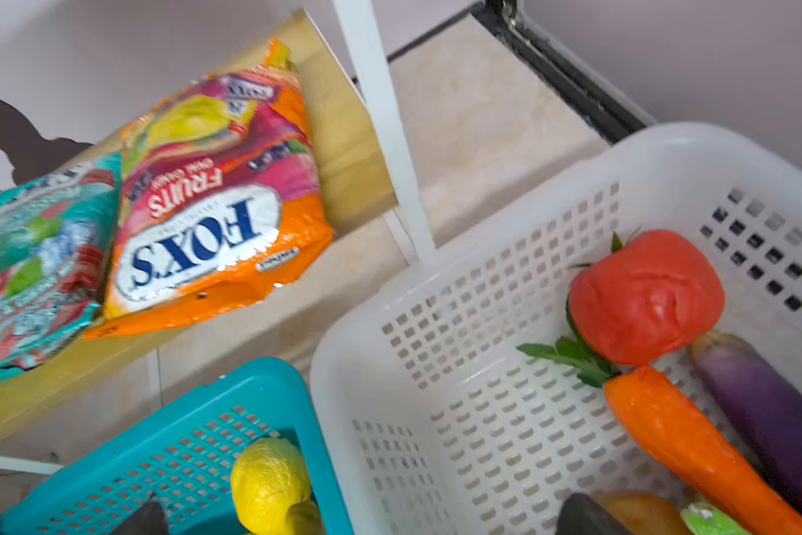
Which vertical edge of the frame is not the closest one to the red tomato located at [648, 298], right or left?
Left

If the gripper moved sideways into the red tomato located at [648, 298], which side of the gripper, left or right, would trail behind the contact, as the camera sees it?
Left

